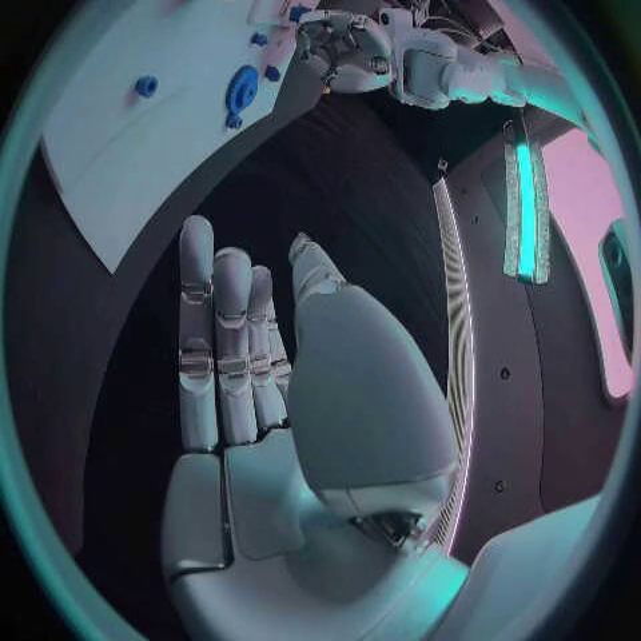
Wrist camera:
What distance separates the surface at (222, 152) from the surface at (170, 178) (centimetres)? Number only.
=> 12.7
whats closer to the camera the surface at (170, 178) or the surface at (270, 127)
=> surface at (170, 178)
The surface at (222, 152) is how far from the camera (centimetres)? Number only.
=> 23.3
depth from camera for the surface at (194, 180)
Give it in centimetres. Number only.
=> 20.7
